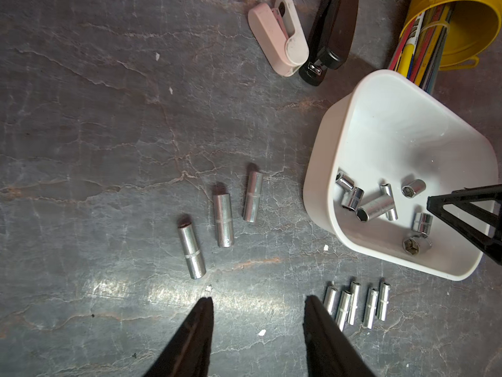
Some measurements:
Which horizontal direction in the camera image points from the black stapler toward the short socket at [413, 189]: right or left?
right

Would it be false to say the black stapler is to the right of the short socket from the camera's view?
yes

